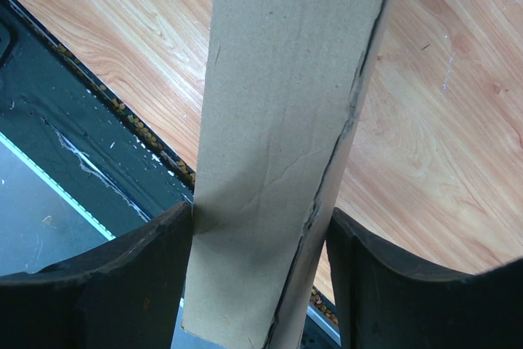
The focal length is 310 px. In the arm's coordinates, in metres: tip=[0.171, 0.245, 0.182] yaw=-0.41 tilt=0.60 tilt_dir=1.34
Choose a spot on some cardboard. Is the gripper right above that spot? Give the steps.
Cardboard: at (293, 49)
Going straight down, the gripper lands at: (259, 210)
Offset right in the image ≈ 0.017 m
Offset up in the image ≈ 0.069 m
Image right, in the arm's axes = (cos(yaw), sin(yaw)) = (cos(-0.41), sin(-0.41)) = (0.917, -0.399)
Image up, in the arm's axes = (-sin(yaw), cos(yaw)) = (0.399, 0.917)
Move = offset right * image right + offset up * image up = 0.017 * (0.917, -0.399) + 0.069 * (0.399, 0.917) = (0.043, 0.056) m
Target = tip + move = (0.171, 0.245) + (0.043, 0.056) = (0.214, 0.301) m
Length of the move = sqrt(0.043^2 + 0.056^2) = 0.071 m
Lined up (within 0.02 m)? 0.071 >= 0.02, so no
